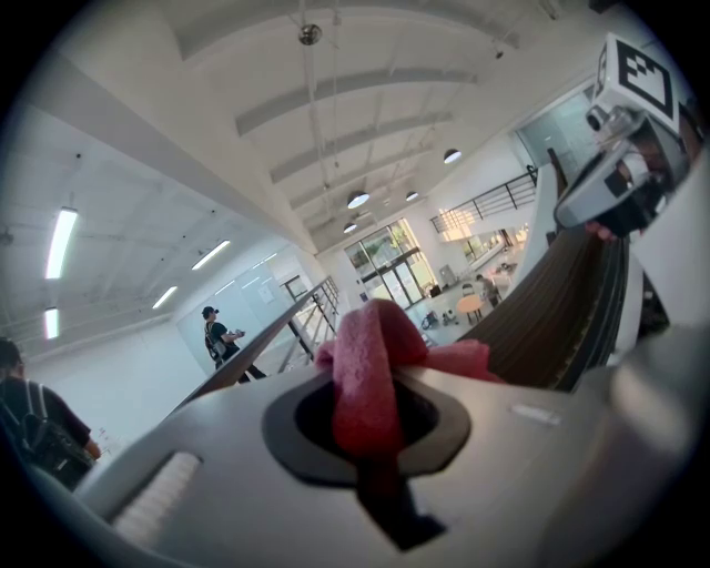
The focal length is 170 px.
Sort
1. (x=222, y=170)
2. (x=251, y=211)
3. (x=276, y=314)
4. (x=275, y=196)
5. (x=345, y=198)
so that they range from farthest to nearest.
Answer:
(x=345, y=198)
(x=276, y=314)
(x=275, y=196)
(x=251, y=211)
(x=222, y=170)

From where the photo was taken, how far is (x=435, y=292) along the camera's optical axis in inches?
323.92

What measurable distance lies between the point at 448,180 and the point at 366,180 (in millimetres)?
3322

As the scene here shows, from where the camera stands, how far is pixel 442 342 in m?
4.919

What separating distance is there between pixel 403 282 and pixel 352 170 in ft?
19.005

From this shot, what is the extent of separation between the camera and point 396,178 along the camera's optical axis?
663.3 cm

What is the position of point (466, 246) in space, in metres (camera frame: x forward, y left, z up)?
(8.331, -6.173, 1.667)

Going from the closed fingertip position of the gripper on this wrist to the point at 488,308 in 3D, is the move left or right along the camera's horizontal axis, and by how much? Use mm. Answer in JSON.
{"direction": "right", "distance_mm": 4488}

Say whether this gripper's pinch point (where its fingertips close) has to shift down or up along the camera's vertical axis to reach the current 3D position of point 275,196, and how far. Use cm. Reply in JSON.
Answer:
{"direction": "up", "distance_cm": 176.1}

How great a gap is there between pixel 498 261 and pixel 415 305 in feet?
15.802

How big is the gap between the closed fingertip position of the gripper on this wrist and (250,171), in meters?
2.745

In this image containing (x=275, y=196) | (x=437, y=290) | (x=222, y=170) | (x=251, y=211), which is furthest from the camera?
(x=437, y=290)

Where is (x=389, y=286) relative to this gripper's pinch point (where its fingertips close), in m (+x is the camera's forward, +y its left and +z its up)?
(8.215, -1.676, -0.470)

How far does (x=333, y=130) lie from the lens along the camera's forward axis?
9.455 feet

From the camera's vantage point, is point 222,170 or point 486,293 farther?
point 486,293

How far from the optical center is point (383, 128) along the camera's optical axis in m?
3.373

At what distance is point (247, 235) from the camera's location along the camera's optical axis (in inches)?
170.04

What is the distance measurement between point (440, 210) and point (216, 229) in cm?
863.1

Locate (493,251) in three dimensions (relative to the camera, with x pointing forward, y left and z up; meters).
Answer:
(7.273, -7.149, 1.320)

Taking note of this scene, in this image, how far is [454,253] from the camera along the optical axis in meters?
8.322

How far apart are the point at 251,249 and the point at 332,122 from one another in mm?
3912

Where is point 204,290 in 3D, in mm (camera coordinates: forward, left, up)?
(4130, 4736, -428)

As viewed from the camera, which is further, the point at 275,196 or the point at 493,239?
the point at 493,239

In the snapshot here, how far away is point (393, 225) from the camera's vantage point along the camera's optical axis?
8187 mm

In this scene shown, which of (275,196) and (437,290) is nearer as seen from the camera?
(275,196)

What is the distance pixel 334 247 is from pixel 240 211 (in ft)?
20.448

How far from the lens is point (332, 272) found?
771.8cm
